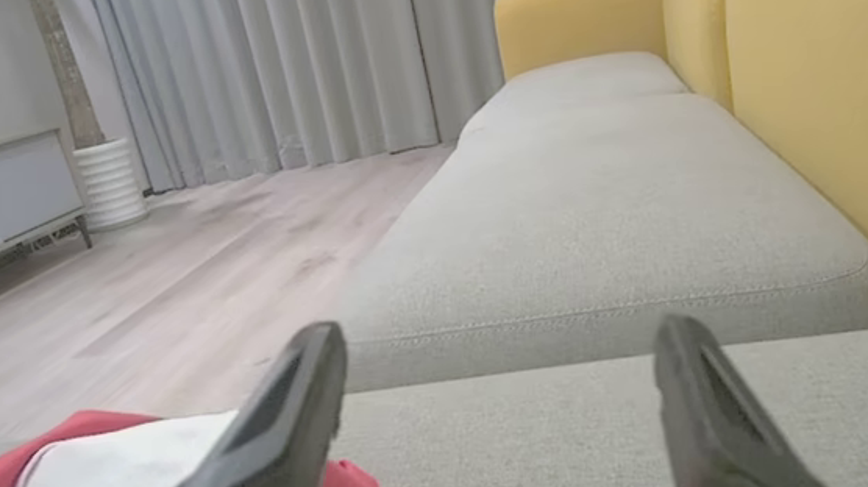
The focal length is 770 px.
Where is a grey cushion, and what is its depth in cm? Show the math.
Position in the image: (609, 214)
Edge pixels: (365, 259), (828, 203)
Apparent size = sqrt((828 - 365)^2 + (259 - 203)^2) = 466 px
Real size: about 50.6 cm
Depth = focal length * real size / apparent size = 770 * 50.6 / 466 = 83.6 cm
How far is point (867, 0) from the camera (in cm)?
73.2
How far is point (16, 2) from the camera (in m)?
3.36
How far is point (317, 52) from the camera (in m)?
3.90
